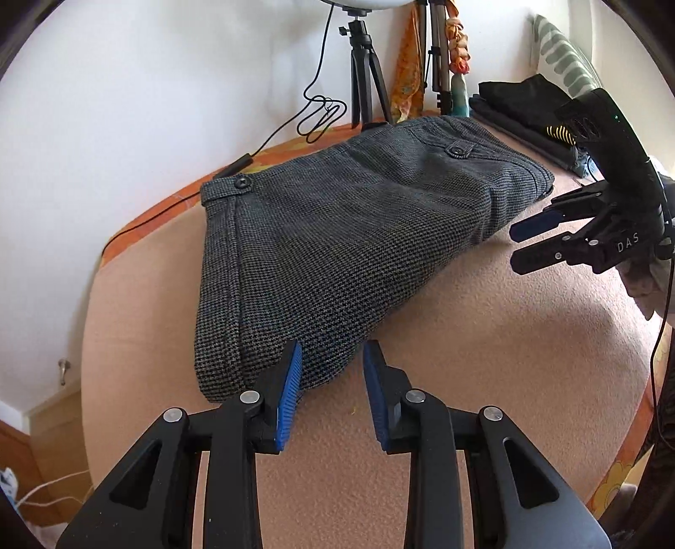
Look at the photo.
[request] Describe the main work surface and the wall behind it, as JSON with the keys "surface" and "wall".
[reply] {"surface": "pinkish-beige fabric covering", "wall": "plain white"}
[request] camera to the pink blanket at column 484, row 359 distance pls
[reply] roughly 16.0 centimeters
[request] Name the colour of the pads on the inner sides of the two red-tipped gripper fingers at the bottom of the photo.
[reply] They're blue, not red.
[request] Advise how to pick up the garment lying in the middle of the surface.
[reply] Pinch a fold of the cloth gently at an edge and lift slowly, so that it doesn't drag or bunch up.
